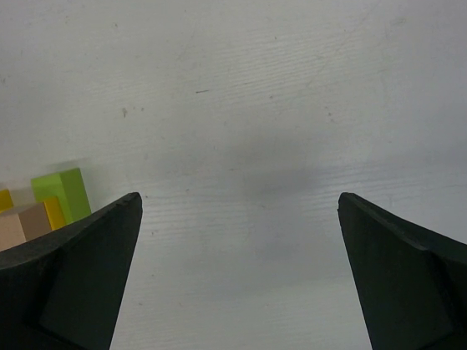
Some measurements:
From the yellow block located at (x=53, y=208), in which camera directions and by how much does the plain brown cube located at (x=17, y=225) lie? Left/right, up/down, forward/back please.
Left by 0.8 centimeters, then down by 0.6 centimeters, then back by 2.5 centimeters
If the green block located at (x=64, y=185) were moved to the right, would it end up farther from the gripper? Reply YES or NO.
NO
